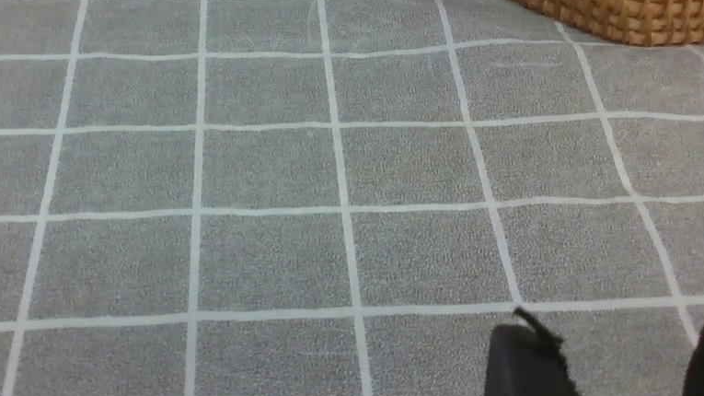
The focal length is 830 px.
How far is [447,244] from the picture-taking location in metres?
0.26

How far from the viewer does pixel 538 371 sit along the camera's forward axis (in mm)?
100

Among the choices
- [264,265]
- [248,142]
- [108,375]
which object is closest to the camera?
[108,375]

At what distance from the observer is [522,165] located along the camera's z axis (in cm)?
28.5

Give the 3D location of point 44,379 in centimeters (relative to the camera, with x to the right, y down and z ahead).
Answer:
(-8.2, 4.9, 21.9)

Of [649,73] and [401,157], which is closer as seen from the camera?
[401,157]

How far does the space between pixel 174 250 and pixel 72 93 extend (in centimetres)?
8.2

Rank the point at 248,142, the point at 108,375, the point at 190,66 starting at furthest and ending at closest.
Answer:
the point at 190,66 → the point at 248,142 → the point at 108,375

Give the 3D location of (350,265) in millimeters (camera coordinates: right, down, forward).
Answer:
(-1, 20, 252)

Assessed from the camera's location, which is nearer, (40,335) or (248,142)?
(40,335)

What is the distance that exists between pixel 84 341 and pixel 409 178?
0.12m

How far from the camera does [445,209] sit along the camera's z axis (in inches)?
10.60

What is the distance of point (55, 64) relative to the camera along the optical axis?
30.0cm

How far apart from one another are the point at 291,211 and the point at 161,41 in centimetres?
9.7

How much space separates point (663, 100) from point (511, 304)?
115mm

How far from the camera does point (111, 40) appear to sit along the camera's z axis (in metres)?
0.31

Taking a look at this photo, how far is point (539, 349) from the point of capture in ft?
0.35

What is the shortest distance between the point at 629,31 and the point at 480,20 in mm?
56

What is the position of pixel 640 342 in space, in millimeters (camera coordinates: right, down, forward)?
(81, 41, 243)

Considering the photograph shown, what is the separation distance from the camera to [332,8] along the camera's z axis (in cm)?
33.4

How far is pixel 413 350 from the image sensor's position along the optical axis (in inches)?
9.24

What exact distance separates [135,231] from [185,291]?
1.10 inches

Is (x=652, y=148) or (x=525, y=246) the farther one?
(x=652, y=148)
